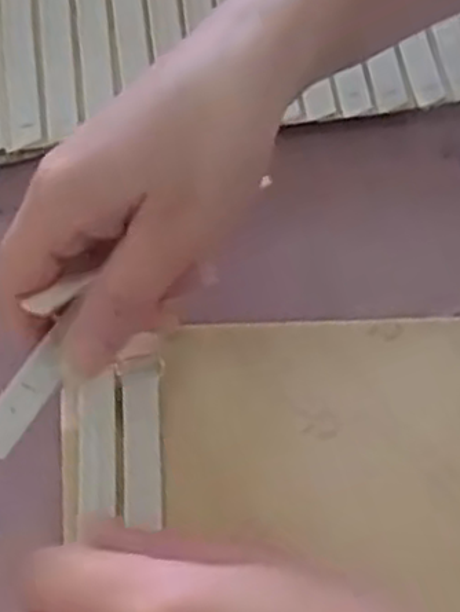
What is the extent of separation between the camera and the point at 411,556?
323 mm

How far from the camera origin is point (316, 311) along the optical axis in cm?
35.8

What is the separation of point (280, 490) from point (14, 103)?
0.626 feet

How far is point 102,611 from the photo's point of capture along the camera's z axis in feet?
0.753

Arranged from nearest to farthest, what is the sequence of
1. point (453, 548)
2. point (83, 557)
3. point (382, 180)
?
point (83, 557) < point (453, 548) < point (382, 180)

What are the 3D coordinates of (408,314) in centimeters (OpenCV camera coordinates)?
(6.9, 0.3, 36.2)

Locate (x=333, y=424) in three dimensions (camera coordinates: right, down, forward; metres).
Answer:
(0.038, 0.043, 0.341)

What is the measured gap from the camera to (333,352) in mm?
352

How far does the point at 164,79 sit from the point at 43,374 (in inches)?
4.12

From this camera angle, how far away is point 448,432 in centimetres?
34.6

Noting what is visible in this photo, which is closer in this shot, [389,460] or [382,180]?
[389,460]

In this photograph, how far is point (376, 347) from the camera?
1.167 feet

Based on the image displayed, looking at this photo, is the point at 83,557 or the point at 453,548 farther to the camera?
the point at 453,548

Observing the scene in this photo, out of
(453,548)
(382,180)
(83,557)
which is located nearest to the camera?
(83,557)

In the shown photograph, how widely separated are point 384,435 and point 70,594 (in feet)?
0.481

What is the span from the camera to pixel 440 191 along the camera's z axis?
39.1 centimetres

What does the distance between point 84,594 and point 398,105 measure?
24.9 centimetres

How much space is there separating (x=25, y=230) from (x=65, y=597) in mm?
112

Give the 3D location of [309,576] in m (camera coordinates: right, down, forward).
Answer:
(0.020, 0.070, 0.243)

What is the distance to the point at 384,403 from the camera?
1.139 feet

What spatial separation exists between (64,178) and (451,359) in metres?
0.168

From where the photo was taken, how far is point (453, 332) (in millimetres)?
361
